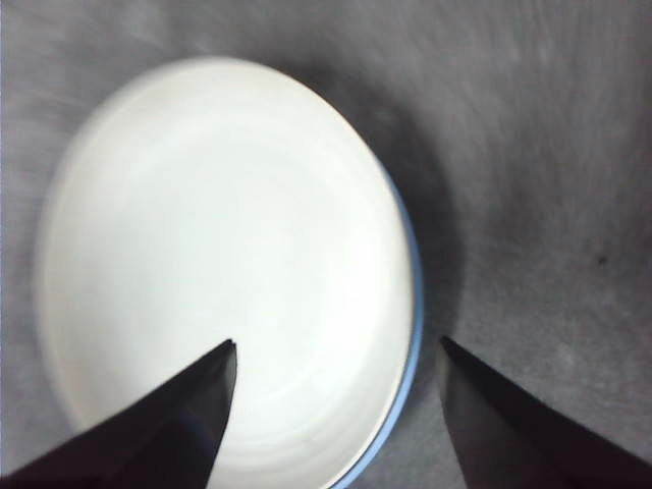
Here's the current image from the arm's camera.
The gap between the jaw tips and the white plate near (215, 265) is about 0.129 m.
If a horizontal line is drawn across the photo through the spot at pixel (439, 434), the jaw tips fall above it.
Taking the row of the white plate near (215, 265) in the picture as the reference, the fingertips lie below it.
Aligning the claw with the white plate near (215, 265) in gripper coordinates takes 0.061 m left and 0.024 m down.
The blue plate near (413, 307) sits 0.053 m from the gripper's fingertips.
